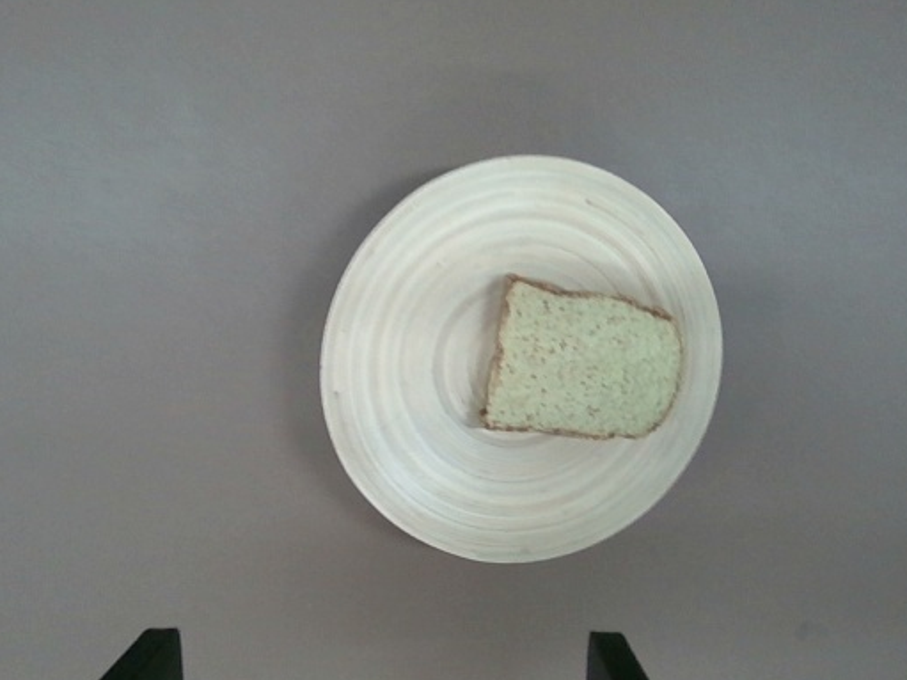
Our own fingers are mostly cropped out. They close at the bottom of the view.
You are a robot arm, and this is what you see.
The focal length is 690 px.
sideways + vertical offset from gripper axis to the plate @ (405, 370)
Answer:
0.7 cm left, then 6.3 cm up
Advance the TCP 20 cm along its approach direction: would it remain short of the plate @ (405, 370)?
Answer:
yes
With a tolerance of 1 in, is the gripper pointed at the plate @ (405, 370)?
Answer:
no
